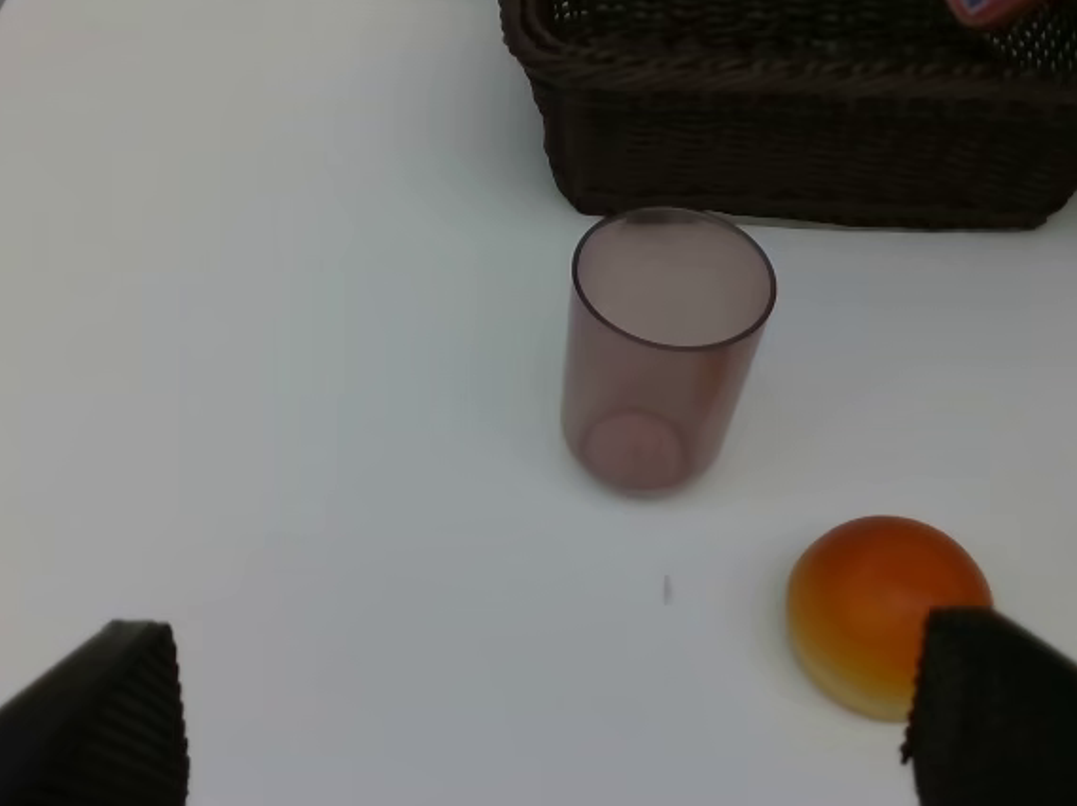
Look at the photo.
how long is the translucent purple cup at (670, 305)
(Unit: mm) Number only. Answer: 109
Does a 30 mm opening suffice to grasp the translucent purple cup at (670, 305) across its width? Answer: No.
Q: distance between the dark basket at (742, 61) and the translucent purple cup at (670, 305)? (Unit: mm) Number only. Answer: 111
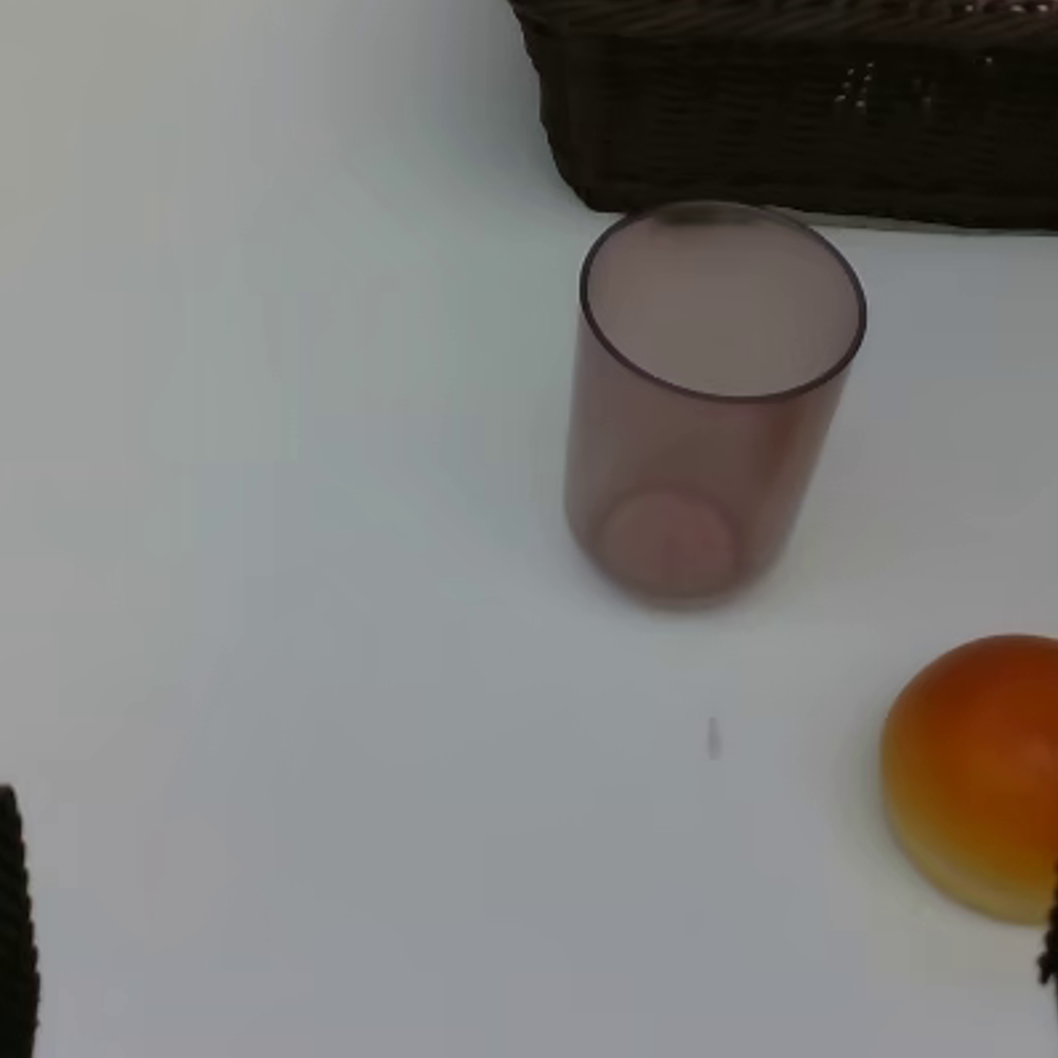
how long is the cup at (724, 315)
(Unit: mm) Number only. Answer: 109
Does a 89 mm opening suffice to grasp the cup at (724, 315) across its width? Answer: Yes.
